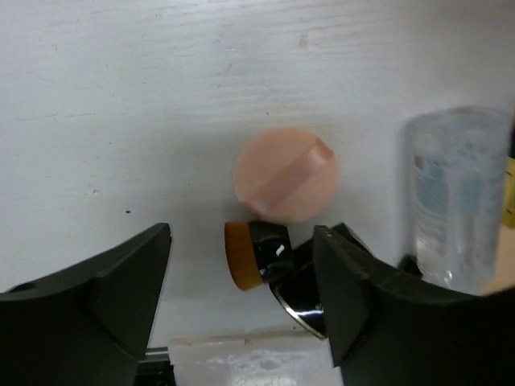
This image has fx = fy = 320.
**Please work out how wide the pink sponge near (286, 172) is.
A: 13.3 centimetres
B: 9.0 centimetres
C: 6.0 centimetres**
C

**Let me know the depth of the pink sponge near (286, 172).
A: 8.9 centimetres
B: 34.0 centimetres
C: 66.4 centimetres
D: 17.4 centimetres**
D

